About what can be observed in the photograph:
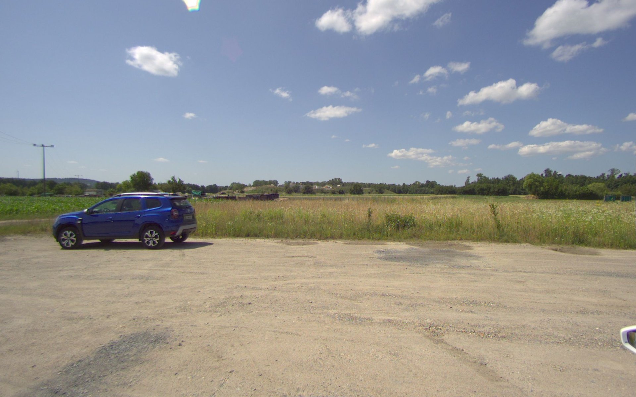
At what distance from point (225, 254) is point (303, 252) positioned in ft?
6.81

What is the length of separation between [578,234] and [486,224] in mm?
2891

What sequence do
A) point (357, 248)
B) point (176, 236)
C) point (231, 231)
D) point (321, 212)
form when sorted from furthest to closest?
1. point (321, 212)
2. point (231, 231)
3. point (176, 236)
4. point (357, 248)

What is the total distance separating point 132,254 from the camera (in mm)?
8359

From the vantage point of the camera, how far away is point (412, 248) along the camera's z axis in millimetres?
9846

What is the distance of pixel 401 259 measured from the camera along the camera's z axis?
8.32 m

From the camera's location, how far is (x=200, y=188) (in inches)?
2928

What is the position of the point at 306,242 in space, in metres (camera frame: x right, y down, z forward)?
(-0.48, 1.33, 10.91)

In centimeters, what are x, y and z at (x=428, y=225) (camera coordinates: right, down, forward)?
(436, 96, 1315)

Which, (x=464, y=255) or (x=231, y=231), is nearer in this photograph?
(x=464, y=255)

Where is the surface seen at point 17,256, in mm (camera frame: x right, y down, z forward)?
(-7477, 1331, 8047)

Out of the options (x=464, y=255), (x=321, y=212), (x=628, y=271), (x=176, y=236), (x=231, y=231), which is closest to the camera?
(x=628, y=271)

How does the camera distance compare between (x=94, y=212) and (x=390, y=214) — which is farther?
(x=390, y=214)

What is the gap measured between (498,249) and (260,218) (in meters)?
9.07

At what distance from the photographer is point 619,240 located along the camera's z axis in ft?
36.2

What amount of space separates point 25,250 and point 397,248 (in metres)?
10.6

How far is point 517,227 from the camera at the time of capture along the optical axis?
12267mm

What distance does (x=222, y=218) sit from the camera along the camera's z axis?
13816 millimetres

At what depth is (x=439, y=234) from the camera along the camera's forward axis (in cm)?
1227

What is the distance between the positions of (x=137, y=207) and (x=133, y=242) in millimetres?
1246

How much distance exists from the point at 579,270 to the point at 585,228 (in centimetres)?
636

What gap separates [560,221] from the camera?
12330 millimetres

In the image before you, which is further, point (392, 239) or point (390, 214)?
point (390, 214)
